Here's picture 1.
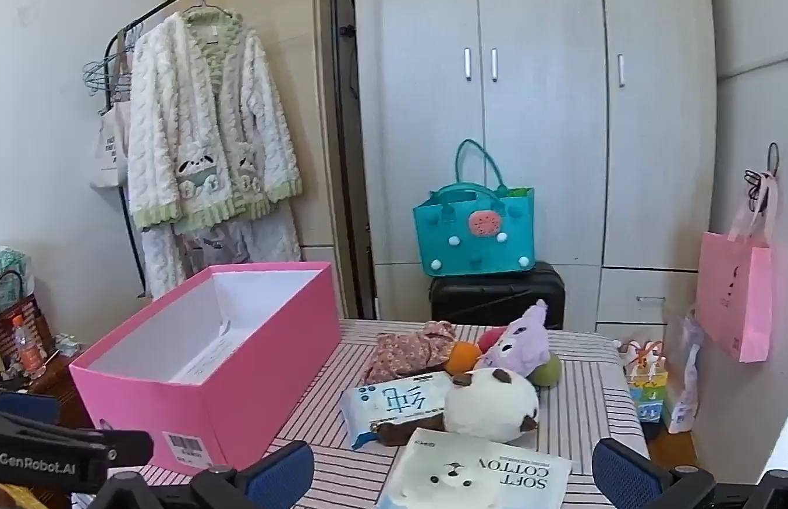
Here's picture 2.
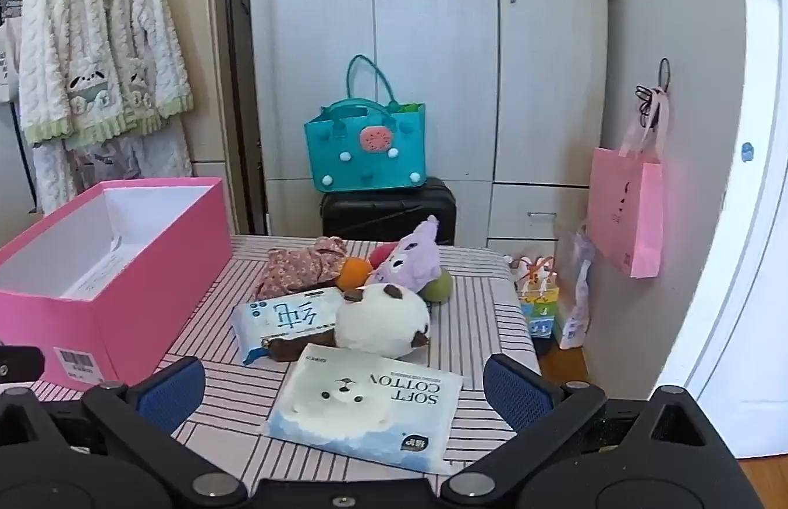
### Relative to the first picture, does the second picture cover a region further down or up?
down

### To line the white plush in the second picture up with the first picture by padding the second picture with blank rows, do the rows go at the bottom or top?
top

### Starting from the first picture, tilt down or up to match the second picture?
down

